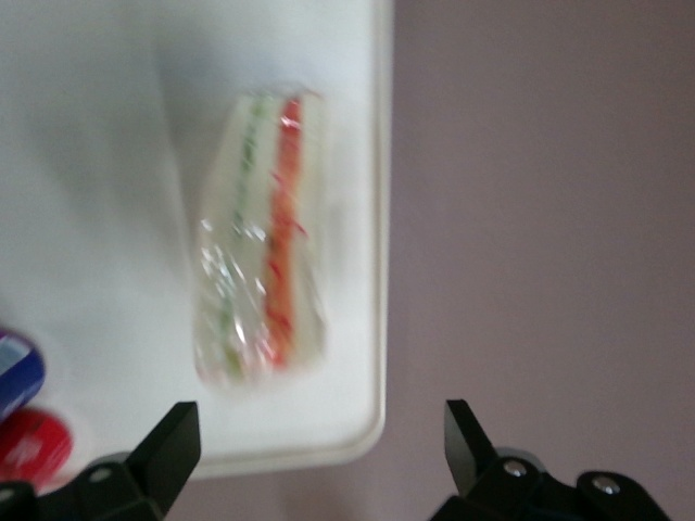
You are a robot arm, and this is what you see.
### As seen in the photo, which lies farther from the camera: the surface at 258,155 or the surface at 575,436?
Between the surface at 258,155 and the surface at 575,436, the one lying at greater depth is the surface at 575,436.

### Is the distance from the camera to the surface at 659,290 smaller than the distance from the camera to the surface at 278,237? Yes or no?
no

### How far is the surface at 328,214 from where the picture was taken?
The camera sees the surface at 328,214 at a depth of 24.8cm.

